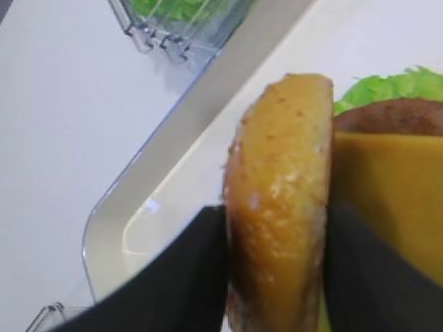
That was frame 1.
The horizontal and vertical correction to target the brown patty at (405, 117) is 1.9 in right and 0.6 in up.
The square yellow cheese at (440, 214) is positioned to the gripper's right.
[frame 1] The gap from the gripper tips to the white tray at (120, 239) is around 10.1 in.
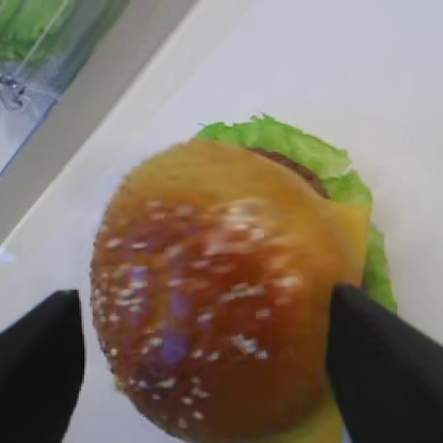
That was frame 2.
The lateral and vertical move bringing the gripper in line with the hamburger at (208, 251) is 0.1 in right and 0.7 in up.
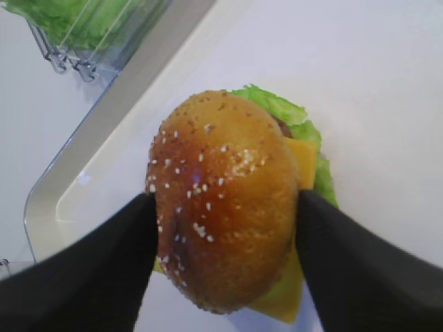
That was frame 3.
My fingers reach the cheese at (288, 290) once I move 1.1 in right, 1.6 in down and 0.5 in forward.
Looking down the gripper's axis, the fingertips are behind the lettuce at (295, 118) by 2.5 in.
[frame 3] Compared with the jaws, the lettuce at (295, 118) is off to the right.
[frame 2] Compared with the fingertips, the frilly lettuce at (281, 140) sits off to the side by 1.2 in right.
